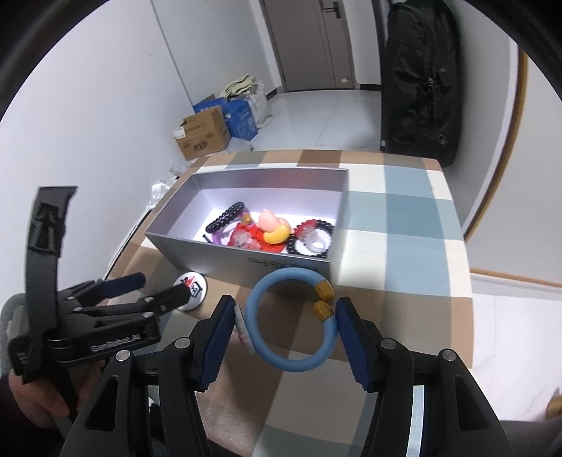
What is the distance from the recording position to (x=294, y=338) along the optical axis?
0.157 metres

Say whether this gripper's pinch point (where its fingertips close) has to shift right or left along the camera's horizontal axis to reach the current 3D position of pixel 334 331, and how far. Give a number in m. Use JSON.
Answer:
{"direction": "right", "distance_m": 0.024}

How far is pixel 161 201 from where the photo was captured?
32.9 cm

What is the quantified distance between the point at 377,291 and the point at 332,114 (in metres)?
1.641

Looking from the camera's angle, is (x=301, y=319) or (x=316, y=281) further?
(x=301, y=319)

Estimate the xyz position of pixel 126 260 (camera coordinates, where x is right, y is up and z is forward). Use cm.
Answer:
(-23.6, -2.4, 25.7)

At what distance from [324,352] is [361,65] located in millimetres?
2516

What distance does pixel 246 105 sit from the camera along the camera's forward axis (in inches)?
46.82

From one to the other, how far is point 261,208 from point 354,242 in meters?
0.111

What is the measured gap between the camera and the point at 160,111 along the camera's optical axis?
0.883 meters

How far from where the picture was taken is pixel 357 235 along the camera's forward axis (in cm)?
20.5

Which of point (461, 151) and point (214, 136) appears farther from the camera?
point (214, 136)

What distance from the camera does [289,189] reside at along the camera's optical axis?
0.210 meters

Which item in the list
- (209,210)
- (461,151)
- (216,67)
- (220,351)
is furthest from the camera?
(216,67)

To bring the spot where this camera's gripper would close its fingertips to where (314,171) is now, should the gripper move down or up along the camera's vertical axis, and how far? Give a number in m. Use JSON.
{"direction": "up", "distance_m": 0.101}

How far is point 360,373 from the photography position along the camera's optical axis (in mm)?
68

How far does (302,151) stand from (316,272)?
26.6 centimetres

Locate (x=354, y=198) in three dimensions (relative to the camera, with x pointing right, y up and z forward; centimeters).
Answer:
(7.8, 5.3, 23.7)

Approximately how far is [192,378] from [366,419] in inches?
4.89

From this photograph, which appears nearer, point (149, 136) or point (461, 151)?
point (461, 151)

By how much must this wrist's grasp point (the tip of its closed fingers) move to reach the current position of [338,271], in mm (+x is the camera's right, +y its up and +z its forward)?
(39, 15, 38)

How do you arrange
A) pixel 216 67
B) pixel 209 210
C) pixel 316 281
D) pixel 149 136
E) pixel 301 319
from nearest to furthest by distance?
pixel 316 281 → pixel 301 319 → pixel 209 210 → pixel 149 136 → pixel 216 67

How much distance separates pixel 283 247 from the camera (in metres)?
0.208

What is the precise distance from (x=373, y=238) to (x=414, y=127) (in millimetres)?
326

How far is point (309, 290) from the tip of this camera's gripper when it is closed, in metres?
0.032

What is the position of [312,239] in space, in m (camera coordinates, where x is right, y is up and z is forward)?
(0.024, 0.005, 0.203)

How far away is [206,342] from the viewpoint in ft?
0.242
